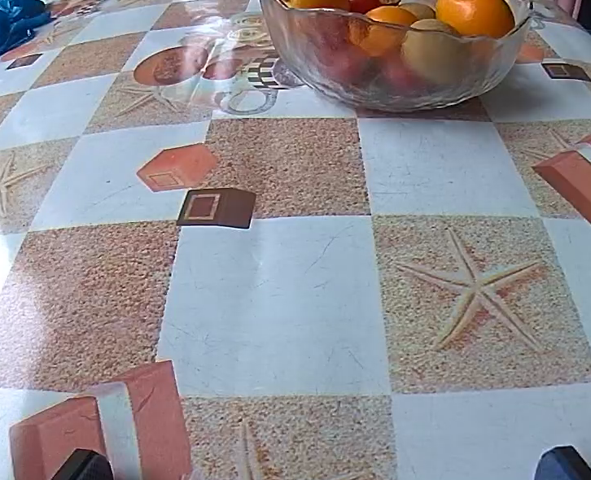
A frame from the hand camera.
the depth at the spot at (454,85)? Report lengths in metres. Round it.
0.19

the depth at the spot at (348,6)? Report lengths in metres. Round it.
0.21

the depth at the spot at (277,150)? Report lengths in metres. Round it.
0.20

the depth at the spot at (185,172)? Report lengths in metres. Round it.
0.19

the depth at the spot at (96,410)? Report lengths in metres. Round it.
0.12

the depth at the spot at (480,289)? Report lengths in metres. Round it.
0.14

